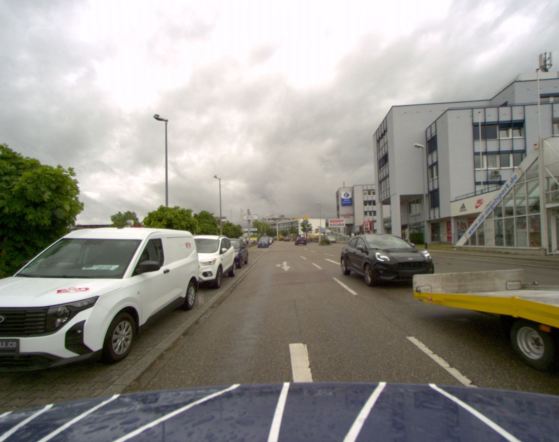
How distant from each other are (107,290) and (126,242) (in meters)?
1.16

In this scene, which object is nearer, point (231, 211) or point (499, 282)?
point (499, 282)

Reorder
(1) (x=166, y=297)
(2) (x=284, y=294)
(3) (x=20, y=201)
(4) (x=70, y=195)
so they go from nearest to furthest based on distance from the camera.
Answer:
1. (1) (x=166, y=297)
2. (3) (x=20, y=201)
3. (4) (x=70, y=195)
4. (2) (x=284, y=294)

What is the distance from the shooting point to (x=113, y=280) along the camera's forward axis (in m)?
3.92

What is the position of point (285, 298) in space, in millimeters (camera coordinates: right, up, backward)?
(192, -2129, -7697)

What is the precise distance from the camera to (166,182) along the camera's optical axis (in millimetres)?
14867

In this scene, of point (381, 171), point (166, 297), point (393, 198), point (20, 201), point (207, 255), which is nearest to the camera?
point (166, 297)

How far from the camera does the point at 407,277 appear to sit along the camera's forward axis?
7.23 m

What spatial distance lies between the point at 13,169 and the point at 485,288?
933 centimetres

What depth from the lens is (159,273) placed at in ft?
15.9

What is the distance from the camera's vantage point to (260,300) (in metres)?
7.54

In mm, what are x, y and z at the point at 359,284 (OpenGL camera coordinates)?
(2623, -2077, -9104)

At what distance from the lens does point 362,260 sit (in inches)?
340

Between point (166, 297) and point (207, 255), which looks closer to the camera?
point (166, 297)

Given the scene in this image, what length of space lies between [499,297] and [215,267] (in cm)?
699

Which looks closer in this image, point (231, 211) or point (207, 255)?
point (207, 255)

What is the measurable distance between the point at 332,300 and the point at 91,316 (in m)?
5.25

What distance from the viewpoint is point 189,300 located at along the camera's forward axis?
620 centimetres

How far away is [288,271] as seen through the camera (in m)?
13.4

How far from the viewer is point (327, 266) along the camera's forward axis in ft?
48.0

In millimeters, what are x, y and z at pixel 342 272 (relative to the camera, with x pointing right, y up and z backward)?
(2442, -1971, -10642)

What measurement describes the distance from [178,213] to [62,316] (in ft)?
35.6

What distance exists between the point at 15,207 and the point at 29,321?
3.64 metres
